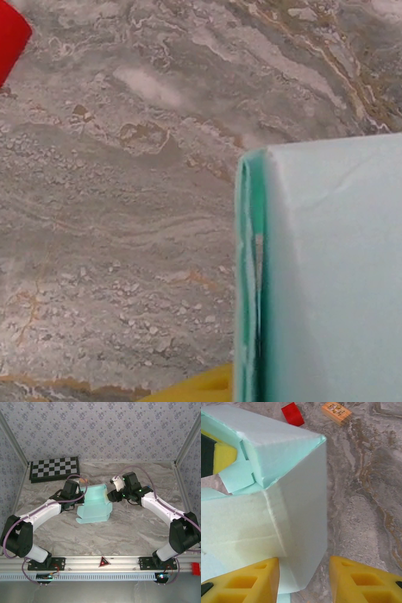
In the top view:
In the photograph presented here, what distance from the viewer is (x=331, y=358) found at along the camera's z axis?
67mm

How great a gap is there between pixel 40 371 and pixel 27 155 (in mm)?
90

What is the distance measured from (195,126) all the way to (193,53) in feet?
0.127

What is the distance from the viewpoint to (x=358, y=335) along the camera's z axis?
0.227ft

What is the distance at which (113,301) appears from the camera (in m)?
0.200

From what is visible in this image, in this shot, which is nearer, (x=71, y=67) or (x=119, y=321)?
(x=119, y=321)

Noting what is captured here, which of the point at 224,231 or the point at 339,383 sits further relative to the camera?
the point at 224,231

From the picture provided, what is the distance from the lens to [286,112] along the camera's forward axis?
23.7 cm

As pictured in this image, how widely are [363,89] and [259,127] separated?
0.066 metres

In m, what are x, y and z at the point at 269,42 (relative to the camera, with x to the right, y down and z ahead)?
(0.036, -0.084, 0.246)

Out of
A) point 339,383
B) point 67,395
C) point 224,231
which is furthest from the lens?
point 224,231

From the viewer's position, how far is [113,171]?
0.215m

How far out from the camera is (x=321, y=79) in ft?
0.805

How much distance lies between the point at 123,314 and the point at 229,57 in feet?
0.444

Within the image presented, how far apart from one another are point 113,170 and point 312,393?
165mm

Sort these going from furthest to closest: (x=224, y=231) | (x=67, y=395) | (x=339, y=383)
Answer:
(x=224, y=231) > (x=67, y=395) > (x=339, y=383)

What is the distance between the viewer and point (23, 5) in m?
0.229

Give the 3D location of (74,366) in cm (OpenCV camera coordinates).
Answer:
(-5.0, 6.6, 19.2)

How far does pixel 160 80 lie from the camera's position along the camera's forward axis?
0.230m

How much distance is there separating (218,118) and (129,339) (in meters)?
0.110

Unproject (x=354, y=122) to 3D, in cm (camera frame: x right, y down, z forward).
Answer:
(8.2, -4.2, 24.2)

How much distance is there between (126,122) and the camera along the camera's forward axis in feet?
0.728
